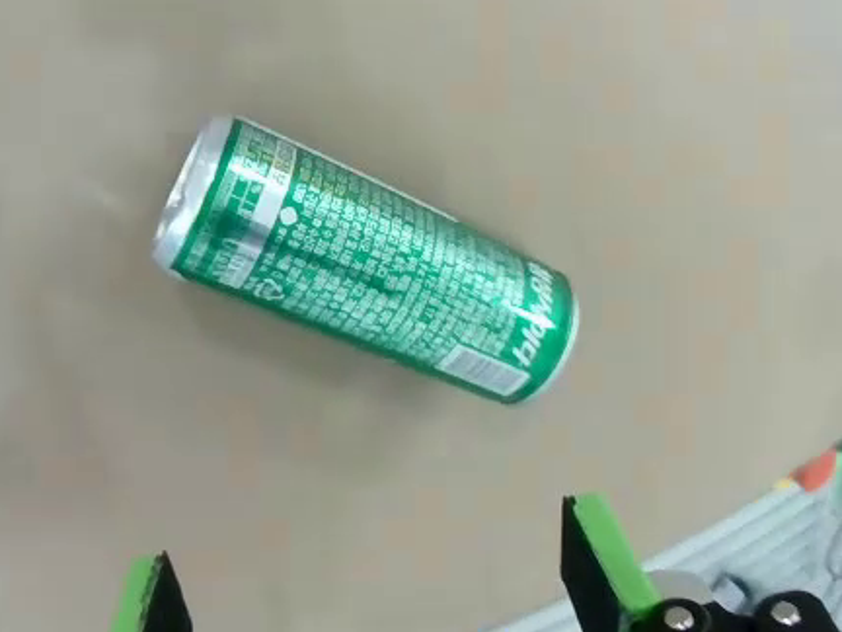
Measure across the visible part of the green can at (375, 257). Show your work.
True span ≈ 4.8 cm
Edge pixels: (340, 338), (404, 194)
Span in the image = sqrt((404 - 340)^2 + (338 - 194)^2) = 158 px
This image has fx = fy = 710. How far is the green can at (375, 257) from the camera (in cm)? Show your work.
Distance from the camera = focal length * true span / span in the image = 710 * 4.8 / 158 = 21.6 cm
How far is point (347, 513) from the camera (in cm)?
28.7
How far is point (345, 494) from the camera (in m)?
0.284
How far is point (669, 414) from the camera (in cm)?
30.5
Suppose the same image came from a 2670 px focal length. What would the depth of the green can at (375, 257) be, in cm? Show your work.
Distance from the camera = focal length * true span / span in the image = 2670 * 4.8 / 158 = 81.1 cm
